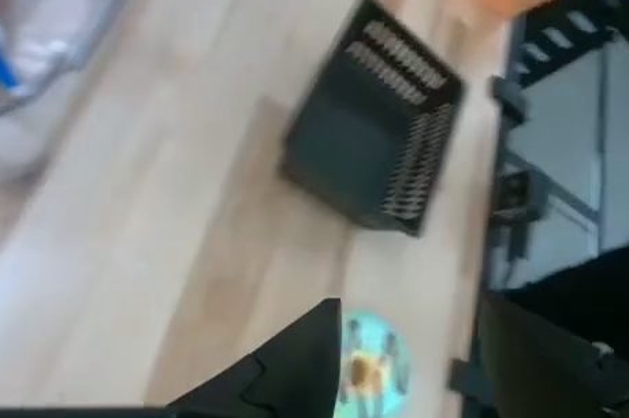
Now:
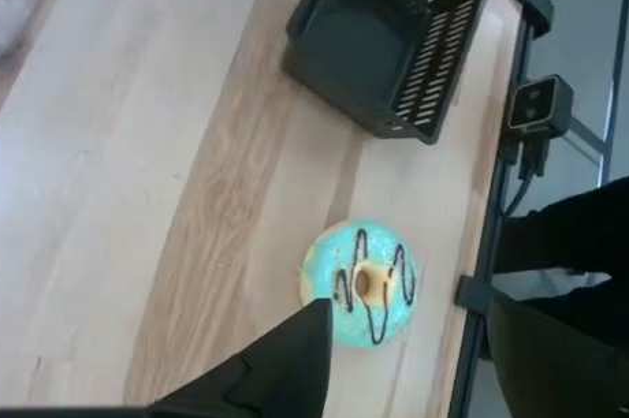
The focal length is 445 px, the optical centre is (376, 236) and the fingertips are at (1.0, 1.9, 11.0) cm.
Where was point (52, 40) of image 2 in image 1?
[72, 160]
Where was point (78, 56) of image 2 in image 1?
[93, 171]
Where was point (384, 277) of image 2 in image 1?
[377, 366]
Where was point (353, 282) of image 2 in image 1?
[346, 373]
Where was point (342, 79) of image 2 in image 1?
[332, 181]
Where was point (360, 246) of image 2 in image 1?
[352, 337]
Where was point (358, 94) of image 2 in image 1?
[349, 190]
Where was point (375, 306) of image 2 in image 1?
[369, 396]
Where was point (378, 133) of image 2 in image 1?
[367, 225]
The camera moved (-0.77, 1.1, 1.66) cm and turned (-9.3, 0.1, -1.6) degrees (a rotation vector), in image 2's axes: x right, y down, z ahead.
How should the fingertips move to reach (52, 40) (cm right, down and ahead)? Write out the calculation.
Same point in image 1: (72, 160)
Lens distortion: small, but the point shifts too little to triangulate reliably
Depth by eye ≈ 22.3 cm
Right of the camera ≈ -16.5 cm
Down from the camera ≈ -10.0 cm
From the fingertips = (right, down, depth) - fingertips = (-16.5, -10.0, 22.3) - (1.0, 1.9, 11.0) = (-17.5, -11.9, 11.3) cm
Between the fingers? no
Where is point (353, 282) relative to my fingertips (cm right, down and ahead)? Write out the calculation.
Same point in image 1: (346, 373)
Lens distortion: small, but the point shifts too little to triangulate reliably
Depth by eye ≈ 28.2 cm
Right of the camera = (x - centre x) × depth / focal length = (353 - 376) × 28.2 / 445 = -1.5 cm
Down from the camera = (y - centre y) × depth / focal length = (282 - 236) × 28.2 / 445 = 2.9 cm
From the fingertips = (right, down, depth) - fingertips = (-1.5, 2.9, 28.2) - (1.0, 1.9, 11.0) = (-2.5, 1.0, 17.2) cm
Between the fingers? no
